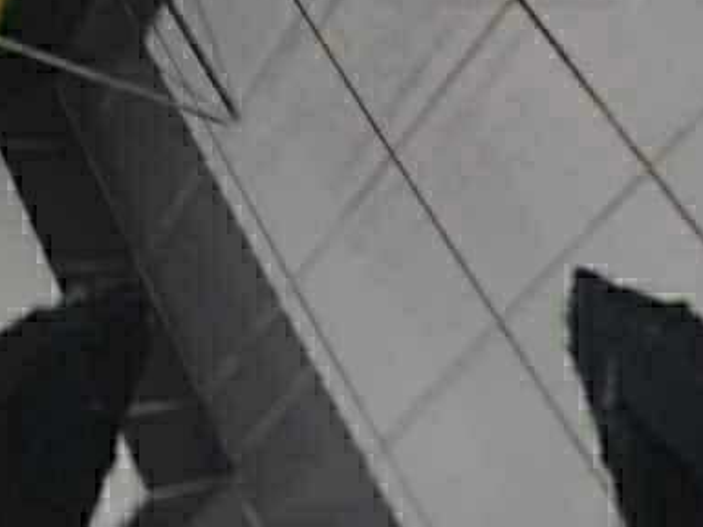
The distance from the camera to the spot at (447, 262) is 1.58 meters.
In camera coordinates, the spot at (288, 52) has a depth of 1.80 meters.
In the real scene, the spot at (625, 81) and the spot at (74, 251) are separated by 1.06 meters, point to point.
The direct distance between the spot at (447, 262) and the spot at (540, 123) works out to 0.24 meters.
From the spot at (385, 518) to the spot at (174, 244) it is 0.62 meters.
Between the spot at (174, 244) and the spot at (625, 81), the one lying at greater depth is the spot at (174, 244).
